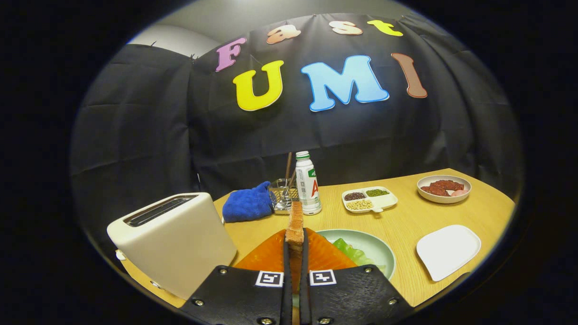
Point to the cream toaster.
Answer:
[171, 239]

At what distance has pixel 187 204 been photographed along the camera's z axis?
0.182m

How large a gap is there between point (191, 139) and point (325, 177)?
0.938 m

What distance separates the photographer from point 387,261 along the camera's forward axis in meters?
0.146

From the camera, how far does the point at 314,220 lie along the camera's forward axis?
390 millimetres

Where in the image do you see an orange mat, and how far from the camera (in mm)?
(266, 257), 84 mm

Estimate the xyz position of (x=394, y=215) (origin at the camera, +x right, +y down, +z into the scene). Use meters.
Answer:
(0.262, 0.151, 0.301)

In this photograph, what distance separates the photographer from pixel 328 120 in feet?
2.052

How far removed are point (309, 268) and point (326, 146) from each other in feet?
2.018

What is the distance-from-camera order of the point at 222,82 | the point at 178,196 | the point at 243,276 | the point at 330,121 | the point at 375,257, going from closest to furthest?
the point at 243,276
the point at 375,257
the point at 178,196
the point at 330,121
the point at 222,82

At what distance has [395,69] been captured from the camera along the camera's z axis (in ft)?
1.520

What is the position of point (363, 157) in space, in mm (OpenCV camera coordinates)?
(313, -29, 602)

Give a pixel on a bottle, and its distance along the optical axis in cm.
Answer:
(307,189), 41.9 cm

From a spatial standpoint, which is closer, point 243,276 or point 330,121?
point 243,276

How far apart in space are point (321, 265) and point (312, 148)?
0.621m

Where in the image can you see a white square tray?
(448, 251)

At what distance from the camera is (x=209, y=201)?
23.2 centimetres

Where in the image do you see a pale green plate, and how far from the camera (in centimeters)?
(375, 246), 19.7 centimeters

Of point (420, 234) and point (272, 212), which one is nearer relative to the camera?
point (420, 234)

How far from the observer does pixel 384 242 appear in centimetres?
18.6

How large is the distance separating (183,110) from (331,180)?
1.120 meters

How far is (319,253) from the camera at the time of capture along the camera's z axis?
0.089 metres

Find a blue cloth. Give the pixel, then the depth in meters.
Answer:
(248,203), 0.456 meters
